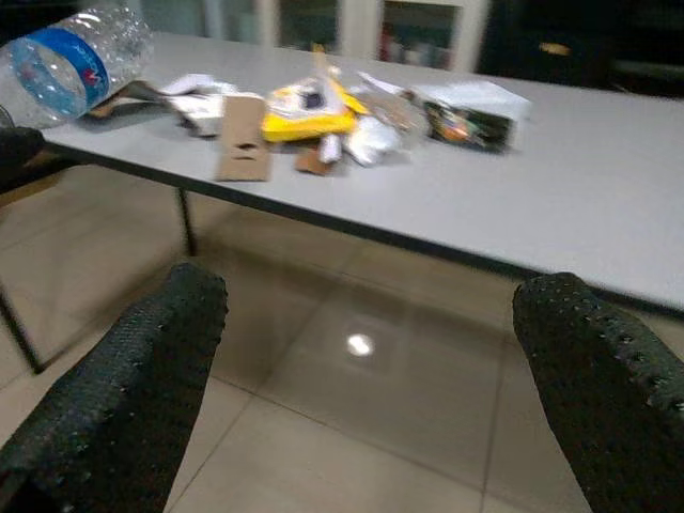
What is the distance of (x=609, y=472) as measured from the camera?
0.068 m

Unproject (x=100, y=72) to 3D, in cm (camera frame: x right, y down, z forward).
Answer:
(-17.3, -12.7, 31.4)

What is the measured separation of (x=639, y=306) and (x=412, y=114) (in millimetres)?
367

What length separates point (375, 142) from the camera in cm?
49.4

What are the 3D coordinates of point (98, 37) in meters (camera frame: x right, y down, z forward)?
(-0.175, -0.153, 0.315)

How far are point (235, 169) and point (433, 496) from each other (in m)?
0.758

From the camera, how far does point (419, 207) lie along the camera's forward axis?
42.8 cm

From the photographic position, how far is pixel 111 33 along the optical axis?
1.070 feet

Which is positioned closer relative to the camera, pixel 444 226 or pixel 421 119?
pixel 444 226

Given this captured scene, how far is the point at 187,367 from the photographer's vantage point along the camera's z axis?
0.263 feet

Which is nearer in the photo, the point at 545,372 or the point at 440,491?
the point at 545,372

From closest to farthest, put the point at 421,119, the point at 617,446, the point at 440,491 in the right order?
the point at 617,446, the point at 421,119, the point at 440,491

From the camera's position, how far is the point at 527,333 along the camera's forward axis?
0.307 feet

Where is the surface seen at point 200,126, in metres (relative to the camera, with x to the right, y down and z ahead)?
(-0.171, -0.148, 0.531)

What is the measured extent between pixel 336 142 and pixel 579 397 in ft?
1.491

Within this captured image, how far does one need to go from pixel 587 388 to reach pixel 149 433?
0.239 feet

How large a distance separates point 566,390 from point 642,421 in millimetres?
19

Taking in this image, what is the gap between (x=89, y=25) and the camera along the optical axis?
0.314 metres

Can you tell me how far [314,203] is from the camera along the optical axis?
1.391 feet

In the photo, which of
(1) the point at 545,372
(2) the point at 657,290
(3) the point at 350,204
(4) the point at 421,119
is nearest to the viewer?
(1) the point at 545,372

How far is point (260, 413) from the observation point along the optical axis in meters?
0.987

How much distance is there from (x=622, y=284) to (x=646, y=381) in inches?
13.06

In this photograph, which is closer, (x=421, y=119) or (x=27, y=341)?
(x=421, y=119)
